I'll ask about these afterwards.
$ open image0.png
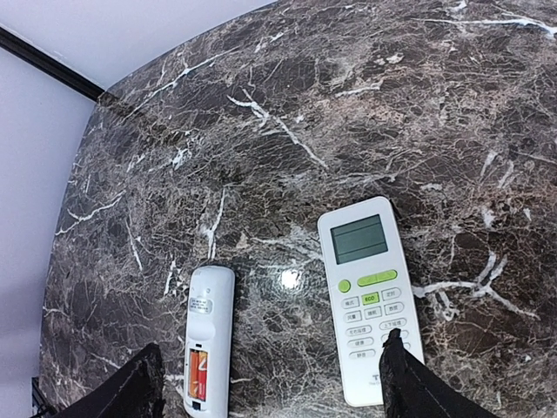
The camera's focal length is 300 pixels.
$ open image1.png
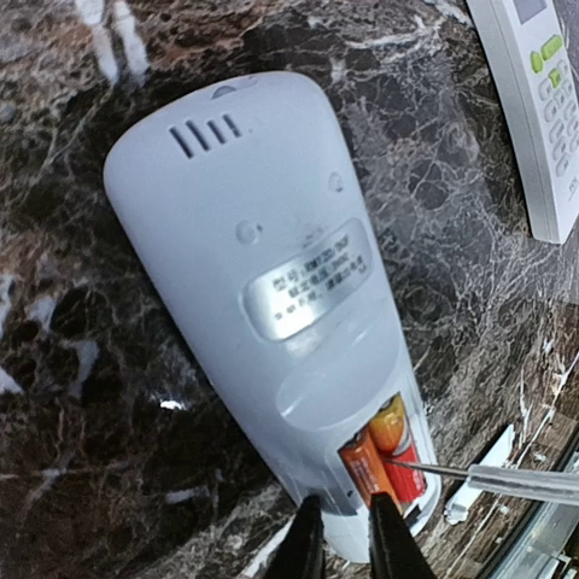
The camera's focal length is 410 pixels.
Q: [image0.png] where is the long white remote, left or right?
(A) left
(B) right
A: B
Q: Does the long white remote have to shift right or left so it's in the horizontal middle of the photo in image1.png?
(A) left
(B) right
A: A
